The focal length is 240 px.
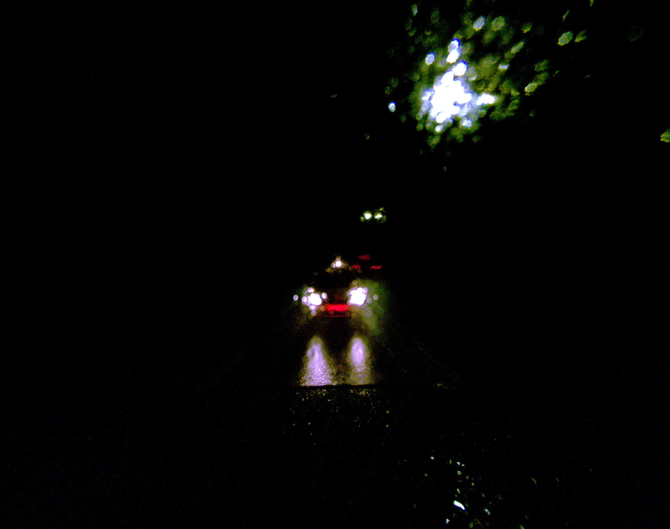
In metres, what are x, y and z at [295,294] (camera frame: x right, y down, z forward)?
(-2.55, 1.67, 14.53)

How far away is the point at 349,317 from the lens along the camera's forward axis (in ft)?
19.9

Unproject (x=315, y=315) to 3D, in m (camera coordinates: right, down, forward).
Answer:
(-0.55, 1.27, 6.14)

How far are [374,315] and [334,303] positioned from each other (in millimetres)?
2082

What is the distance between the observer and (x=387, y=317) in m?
7.45

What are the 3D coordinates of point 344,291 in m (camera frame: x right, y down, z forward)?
(0.23, 0.69, 6.77)

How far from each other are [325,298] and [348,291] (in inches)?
28.6

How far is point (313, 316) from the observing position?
6131 millimetres

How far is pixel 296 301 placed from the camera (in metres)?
11.3

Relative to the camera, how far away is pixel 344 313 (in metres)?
6.07

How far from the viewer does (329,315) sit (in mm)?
6060

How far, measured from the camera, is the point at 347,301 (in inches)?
244

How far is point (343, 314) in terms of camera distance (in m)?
6.08

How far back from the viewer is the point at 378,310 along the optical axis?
8587 millimetres
